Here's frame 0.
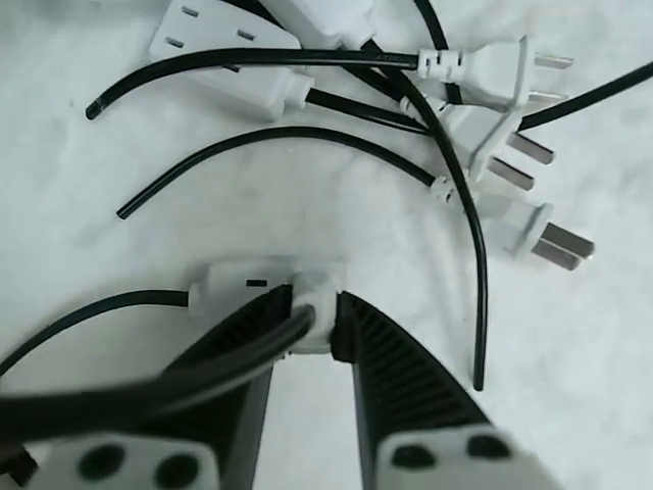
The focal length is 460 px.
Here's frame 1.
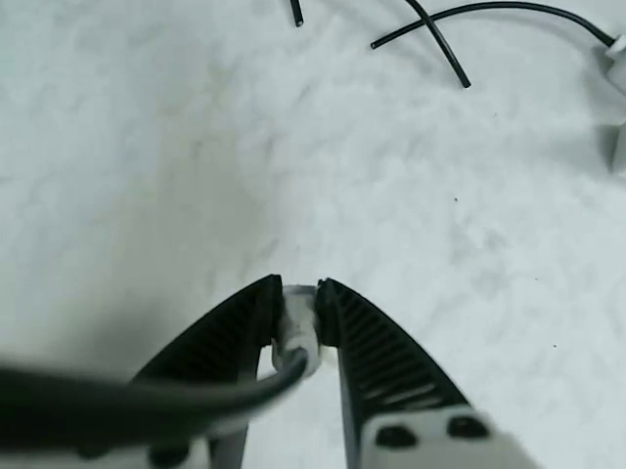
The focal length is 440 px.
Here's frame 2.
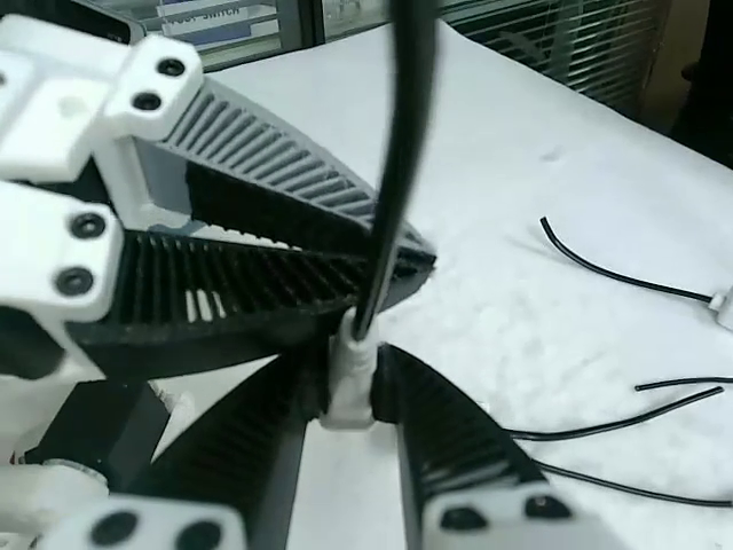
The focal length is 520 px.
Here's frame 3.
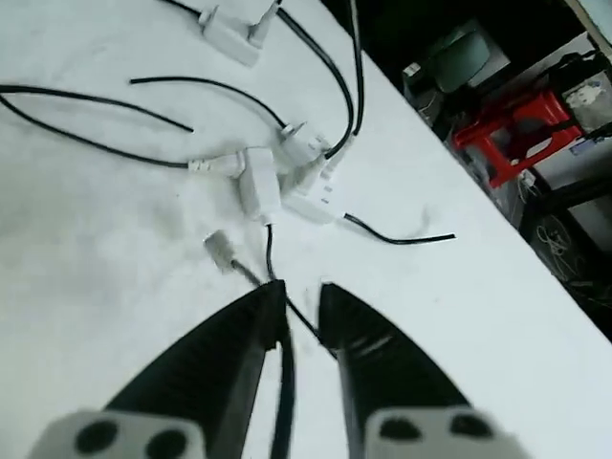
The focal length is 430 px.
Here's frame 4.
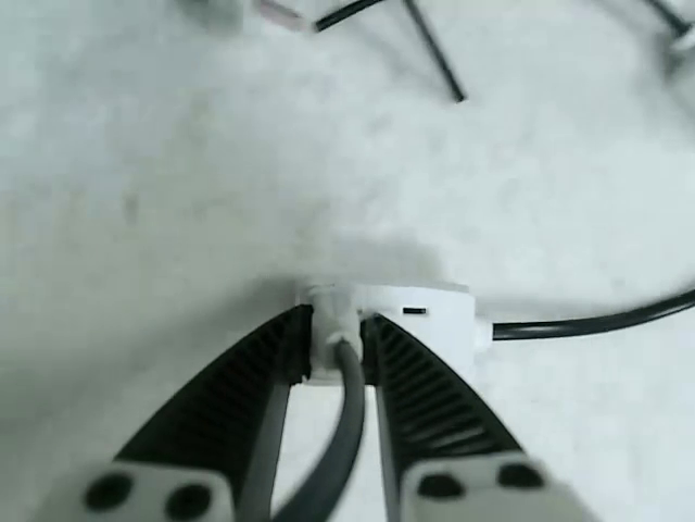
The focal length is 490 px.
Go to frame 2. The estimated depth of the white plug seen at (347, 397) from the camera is 12.6cm.
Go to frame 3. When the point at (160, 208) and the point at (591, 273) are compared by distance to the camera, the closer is the point at (160, 208).
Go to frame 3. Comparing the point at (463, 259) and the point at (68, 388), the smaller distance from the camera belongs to the point at (68, 388).
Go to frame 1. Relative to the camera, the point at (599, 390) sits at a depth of 19.5cm.
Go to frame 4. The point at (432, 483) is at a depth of 7.7cm.
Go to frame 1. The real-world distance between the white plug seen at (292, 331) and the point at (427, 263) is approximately 10.4cm.
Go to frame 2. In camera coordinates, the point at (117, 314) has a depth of 9.5cm.
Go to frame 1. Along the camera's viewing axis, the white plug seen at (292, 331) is 12.0cm out.
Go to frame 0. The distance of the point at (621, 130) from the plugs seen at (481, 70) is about 5.5cm.
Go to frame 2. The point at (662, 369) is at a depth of 32.4cm.
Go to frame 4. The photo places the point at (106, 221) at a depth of 14.6cm.
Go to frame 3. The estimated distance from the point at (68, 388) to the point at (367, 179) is 30.1cm.
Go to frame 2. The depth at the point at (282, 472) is 9.5cm.
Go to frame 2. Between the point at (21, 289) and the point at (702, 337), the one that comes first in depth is the point at (21, 289).
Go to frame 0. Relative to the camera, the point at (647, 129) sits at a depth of 16.3cm.
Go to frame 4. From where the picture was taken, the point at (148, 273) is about 14.6cm away.
